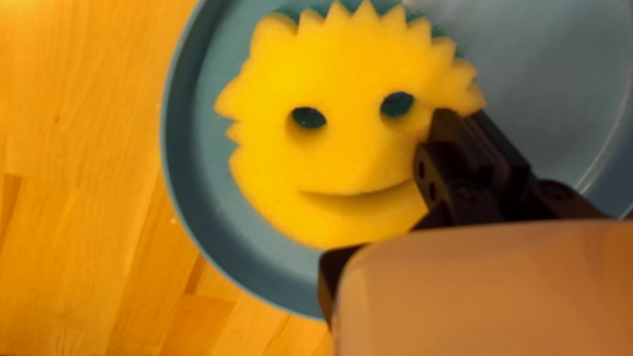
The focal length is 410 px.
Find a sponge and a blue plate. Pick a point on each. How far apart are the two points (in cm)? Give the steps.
Sponge: pixel (340, 79), depth ≈ 14.7 cm
Blue plate: pixel (543, 32), depth ≈ 19.2 cm
Gap in the image plane ≈ 10.4 cm
Depth gap = 19.2 - 14.7 = 4.5 cm
Distance = sqrt(gap in the image plane^2 + depth gap^2) = sqrt(10.4^2 + 4.5^2) = 11.3 cm
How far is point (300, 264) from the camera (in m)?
0.252
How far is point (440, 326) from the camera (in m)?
0.063
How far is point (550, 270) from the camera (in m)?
0.069
